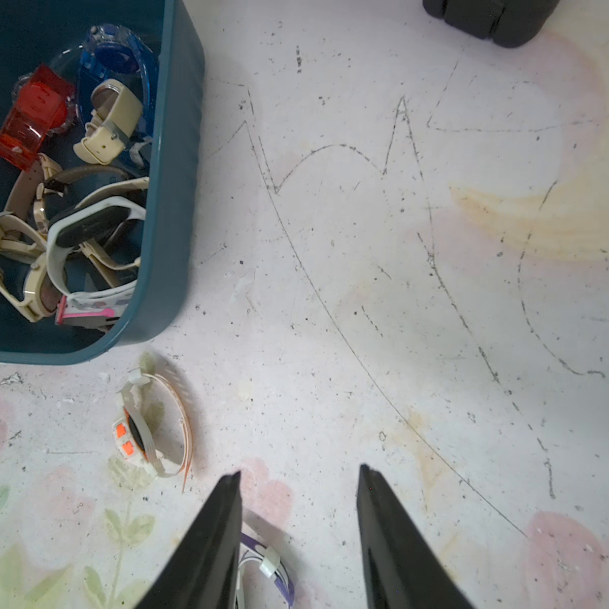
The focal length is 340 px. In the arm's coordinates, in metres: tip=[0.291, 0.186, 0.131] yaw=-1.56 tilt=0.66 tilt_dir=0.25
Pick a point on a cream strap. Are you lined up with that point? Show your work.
Cream strap: pixel (116, 112)
Spot straight below the gripper: (331, 422)
Gap right in the picture: about -0.125 m
Gap up in the picture: about 0.172 m
Picture right, in the arm's axes = (cos(yaw), sin(yaw)) = (cos(-1.56), sin(-1.56)) = (0.011, -1.000)
Picture up, in the arm's axes = (-sin(yaw), cos(yaw)) = (1.000, 0.011)
Move = gap right * picture right + gap up * picture up = -0.125 * (0.011, -1.000) + 0.172 * (1.000, 0.011) = (0.171, 0.127) m
Target = tip + move = (0.291, 0.186) + (0.171, 0.127) = (0.462, 0.313) m
Length of the move = sqrt(0.171^2 + 0.127^2) = 0.213 m
Lined up (within 0.02 m)? 0.213 >= 0.02, so no
